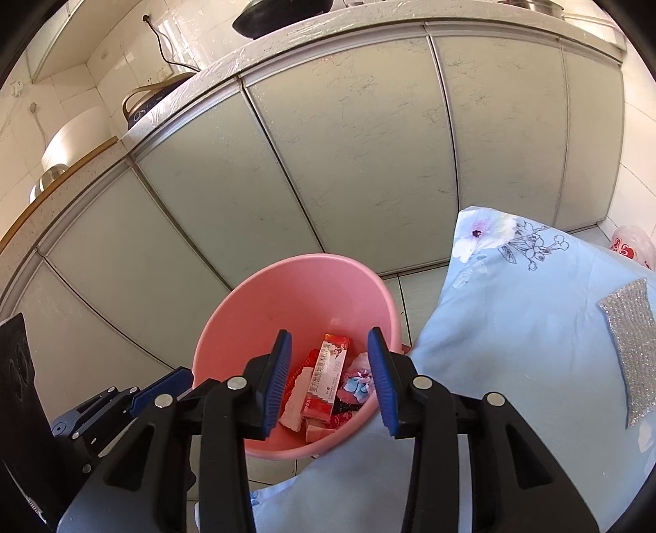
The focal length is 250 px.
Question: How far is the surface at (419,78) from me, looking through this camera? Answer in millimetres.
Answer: 376 millimetres.

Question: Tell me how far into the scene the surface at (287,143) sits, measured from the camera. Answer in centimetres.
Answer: 49.9 centimetres.

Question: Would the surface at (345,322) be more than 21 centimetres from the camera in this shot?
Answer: Yes.

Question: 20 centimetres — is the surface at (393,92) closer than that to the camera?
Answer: No.

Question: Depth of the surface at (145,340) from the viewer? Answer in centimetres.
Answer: 47.6 centimetres.

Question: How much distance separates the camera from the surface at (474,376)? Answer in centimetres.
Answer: 15.1 centimetres.

